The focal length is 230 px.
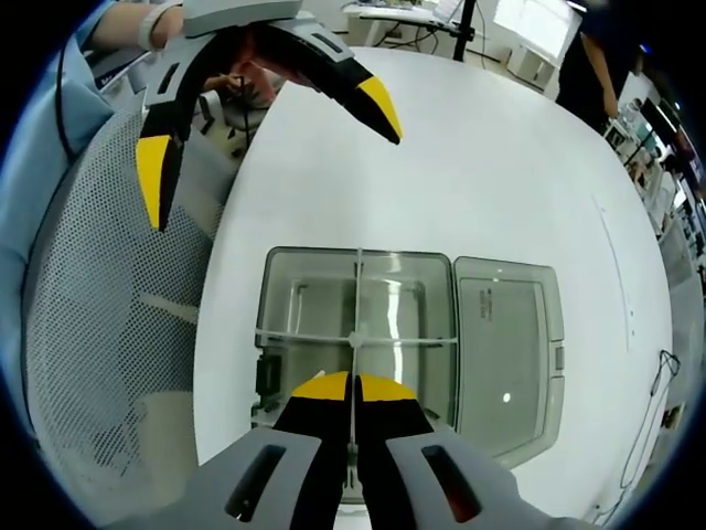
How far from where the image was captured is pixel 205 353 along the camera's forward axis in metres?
0.16

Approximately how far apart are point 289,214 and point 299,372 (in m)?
0.14

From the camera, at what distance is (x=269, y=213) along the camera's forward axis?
0.20 meters

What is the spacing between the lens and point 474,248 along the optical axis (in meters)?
0.19

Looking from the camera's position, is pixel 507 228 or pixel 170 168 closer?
pixel 170 168

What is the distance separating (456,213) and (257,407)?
0.736 ft

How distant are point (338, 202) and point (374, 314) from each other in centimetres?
10.5

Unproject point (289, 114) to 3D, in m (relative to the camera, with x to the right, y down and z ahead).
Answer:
(-0.090, -0.217, 0.264)

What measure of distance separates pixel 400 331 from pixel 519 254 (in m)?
0.15

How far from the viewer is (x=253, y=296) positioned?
17.6cm

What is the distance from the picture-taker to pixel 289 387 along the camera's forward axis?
0.494ft

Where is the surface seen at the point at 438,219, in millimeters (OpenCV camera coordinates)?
(78, -47, 202)

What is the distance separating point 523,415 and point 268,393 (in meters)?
0.19

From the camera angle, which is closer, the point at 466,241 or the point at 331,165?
the point at 466,241

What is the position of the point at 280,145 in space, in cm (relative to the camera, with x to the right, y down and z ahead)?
(-8.7, -14.8, 23.9)

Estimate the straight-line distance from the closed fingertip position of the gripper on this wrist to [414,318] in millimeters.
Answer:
66

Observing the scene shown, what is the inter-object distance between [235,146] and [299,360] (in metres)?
1.47

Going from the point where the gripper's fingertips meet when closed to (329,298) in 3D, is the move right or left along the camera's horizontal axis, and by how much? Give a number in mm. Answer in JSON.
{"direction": "left", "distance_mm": 23}

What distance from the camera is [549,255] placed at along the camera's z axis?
19.2cm

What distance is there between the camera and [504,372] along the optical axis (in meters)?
0.13

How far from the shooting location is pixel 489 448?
0.359ft

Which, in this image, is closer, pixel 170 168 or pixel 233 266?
pixel 170 168

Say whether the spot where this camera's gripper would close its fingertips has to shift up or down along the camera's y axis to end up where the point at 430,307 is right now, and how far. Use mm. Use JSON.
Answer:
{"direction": "up", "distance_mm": 35}

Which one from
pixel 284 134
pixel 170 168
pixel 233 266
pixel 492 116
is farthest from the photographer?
pixel 492 116

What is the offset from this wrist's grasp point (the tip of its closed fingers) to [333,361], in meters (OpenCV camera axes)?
(-0.019, 0.004, 0.033)

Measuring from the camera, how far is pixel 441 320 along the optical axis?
14.4cm

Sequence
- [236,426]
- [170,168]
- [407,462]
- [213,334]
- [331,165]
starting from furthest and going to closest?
1. [331,165]
2. [213,334]
3. [236,426]
4. [170,168]
5. [407,462]
